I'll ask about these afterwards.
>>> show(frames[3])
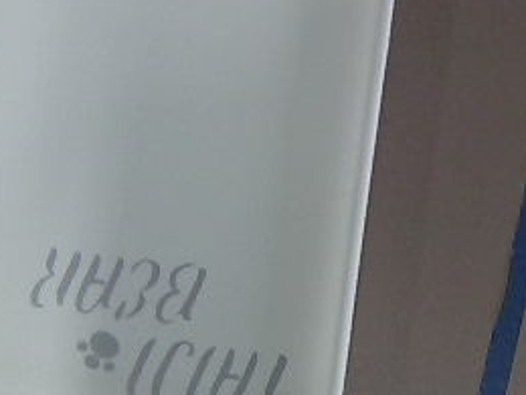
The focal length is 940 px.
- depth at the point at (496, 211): 35.0 cm
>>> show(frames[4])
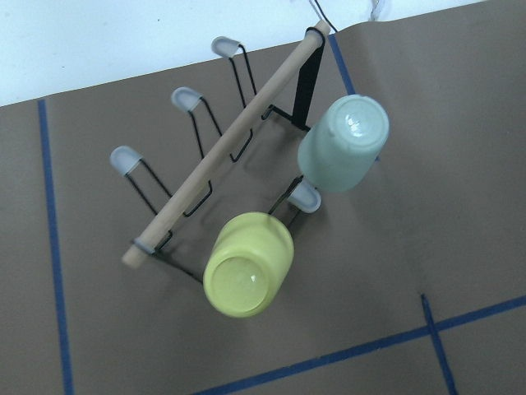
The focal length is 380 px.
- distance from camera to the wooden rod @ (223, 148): 30.0 cm
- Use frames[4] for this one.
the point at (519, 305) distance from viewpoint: 44.3 cm
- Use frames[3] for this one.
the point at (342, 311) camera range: 36.1 cm
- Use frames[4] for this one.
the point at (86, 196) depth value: 46.5 cm
